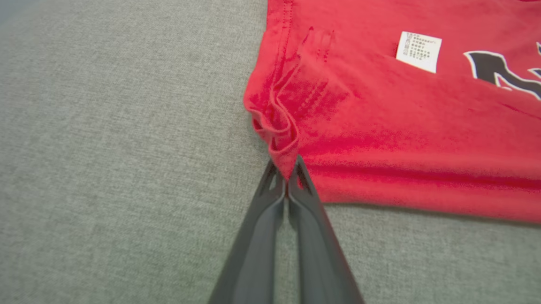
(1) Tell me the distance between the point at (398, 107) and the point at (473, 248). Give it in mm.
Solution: 77 mm
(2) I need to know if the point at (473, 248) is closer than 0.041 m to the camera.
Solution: nope
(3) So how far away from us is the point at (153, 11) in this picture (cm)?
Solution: 17.5 cm
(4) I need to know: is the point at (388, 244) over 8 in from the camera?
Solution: nope
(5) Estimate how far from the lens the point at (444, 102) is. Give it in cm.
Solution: 12.7 cm
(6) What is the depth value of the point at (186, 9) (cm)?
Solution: 17.6 cm
